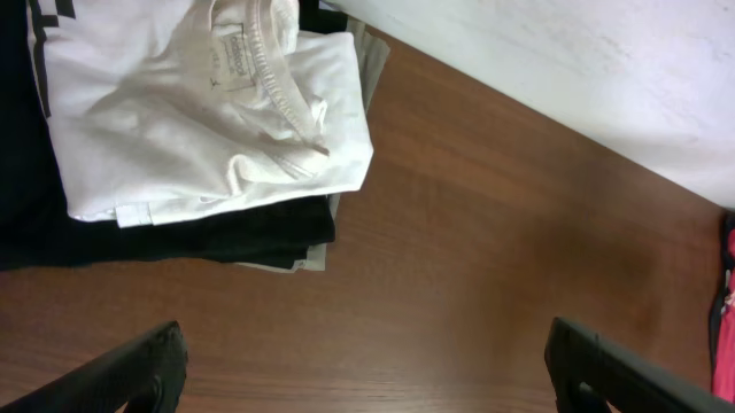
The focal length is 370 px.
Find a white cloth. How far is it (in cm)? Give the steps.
Location: (208, 125)
Edges: (50, 115), (360, 102)
Size in the image = sqrt((360 - 50)**2 + (115 - 102)**2) = 310 px
Actual size ~ 22.3 cm
Distance = focal length * actual size / size in the image = 370 * 22.3 / 310 = 26.6 cm
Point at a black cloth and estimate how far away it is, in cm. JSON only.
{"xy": [267, 234], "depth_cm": 31.6}
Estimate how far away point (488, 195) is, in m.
0.490
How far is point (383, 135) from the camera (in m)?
0.434
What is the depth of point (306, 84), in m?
0.311
